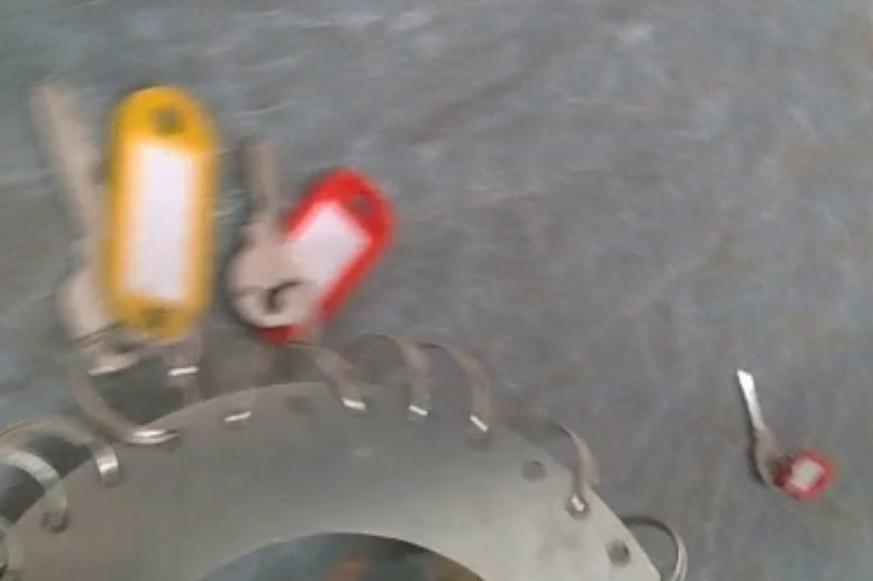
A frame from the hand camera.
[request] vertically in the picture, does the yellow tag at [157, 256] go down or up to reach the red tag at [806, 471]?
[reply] down
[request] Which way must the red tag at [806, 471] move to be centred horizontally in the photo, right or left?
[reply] left
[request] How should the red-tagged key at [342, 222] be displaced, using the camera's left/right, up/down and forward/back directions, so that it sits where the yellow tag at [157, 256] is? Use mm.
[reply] left by 35, down by 11, back by 36
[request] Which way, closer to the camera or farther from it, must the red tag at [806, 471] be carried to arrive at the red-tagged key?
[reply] closer
